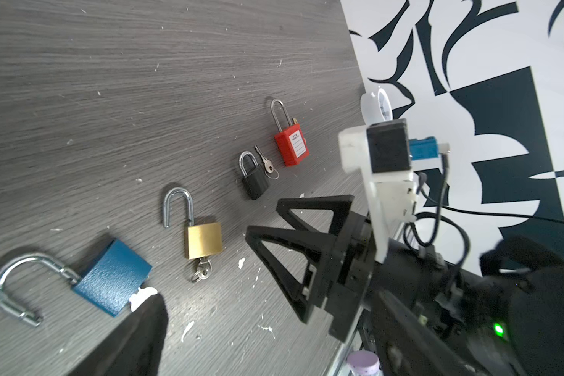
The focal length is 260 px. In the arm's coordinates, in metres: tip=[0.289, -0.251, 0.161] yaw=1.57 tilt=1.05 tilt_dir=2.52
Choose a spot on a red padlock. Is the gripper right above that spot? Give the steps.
Red padlock: pixel (289, 138)
Going straight down, the gripper lands at: (130, 284)
Error right in the image ≈ 0.174 m
Error up in the image ≈ 0.155 m
Image right, in the arm's axes = (cos(yaw), sin(yaw)) = (cos(1.57), sin(1.57)) = (0.001, 1.000)
Image up, in the arm's axes = (-sin(yaw), cos(yaw)) = (-1.000, 0.001)
Move = error right · image right + error up · image up = 0.174 · (0.001, 1.000) + 0.155 · (-1.000, 0.001) = (-0.155, 0.174) m
Target = tip + move = (0.289, -0.251) + (-0.155, 0.174) = (0.134, -0.077) m
Length of the move = √((-0.155)² + 0.174²) = 0.233 m
Lined up (within 0.02 m)? 0.233 ≥ 0.02, so no
